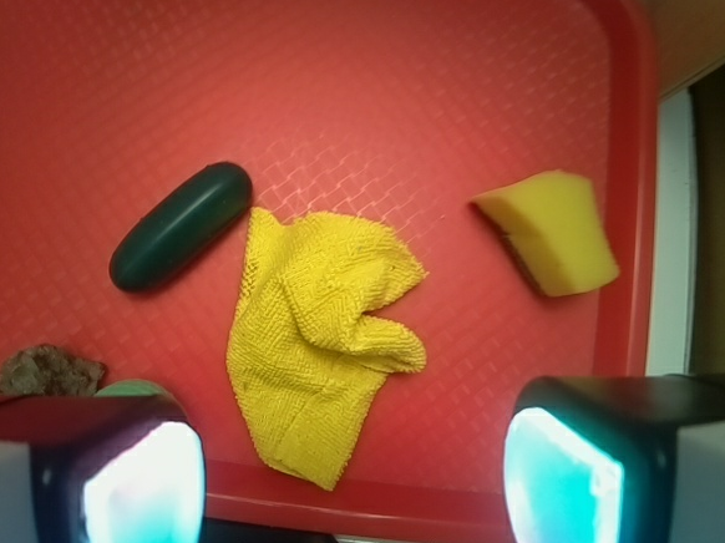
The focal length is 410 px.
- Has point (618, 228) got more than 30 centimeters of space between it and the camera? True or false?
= false
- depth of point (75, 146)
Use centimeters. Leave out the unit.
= 17.7
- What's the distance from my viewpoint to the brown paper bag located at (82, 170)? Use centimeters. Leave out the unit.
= no brown paper bag visible
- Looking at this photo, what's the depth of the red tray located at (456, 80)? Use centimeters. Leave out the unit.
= 20.6
